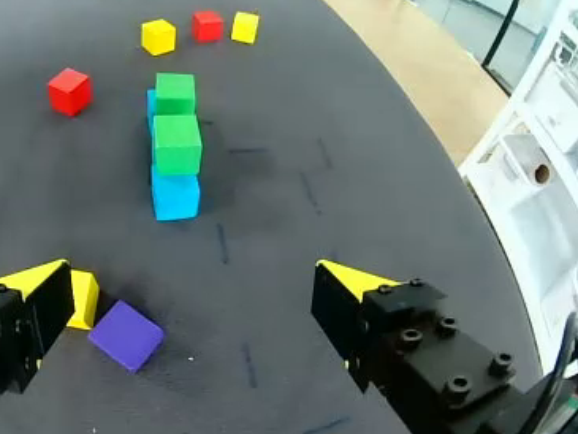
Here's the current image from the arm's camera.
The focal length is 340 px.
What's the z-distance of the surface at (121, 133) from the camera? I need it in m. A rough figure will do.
I'd say 0.26 m.
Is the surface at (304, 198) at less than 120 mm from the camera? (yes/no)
no
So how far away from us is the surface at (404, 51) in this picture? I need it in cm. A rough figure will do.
Approximately 235 cm.
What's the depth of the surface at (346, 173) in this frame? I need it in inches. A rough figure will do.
Roughly 12 in.
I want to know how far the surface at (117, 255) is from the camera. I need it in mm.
Close to 205 mm.
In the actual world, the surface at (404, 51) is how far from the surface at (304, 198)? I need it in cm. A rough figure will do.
Around 259 cm, point to point.
